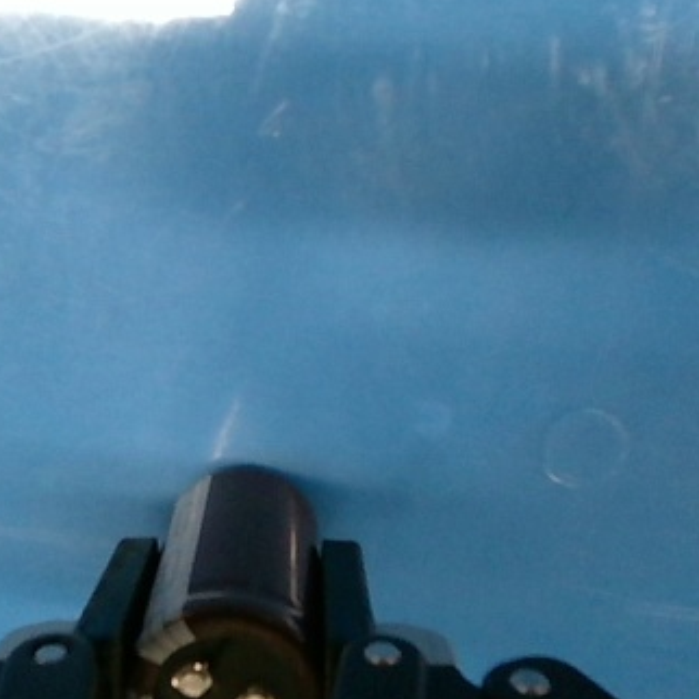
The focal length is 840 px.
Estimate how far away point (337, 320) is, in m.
0.16
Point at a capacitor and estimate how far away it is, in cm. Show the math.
Position in the image: (226, 682)
Endpoints: (146, 620), (313, 620)
Size in the image = 313 - 146 = 167 px
Real size ≈ 2.6 cm
Distance = focal length × real size / size in the image = 840 × 2.6 / 167 = 13.1 cm
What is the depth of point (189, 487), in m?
0.17
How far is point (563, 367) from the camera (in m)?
0.16
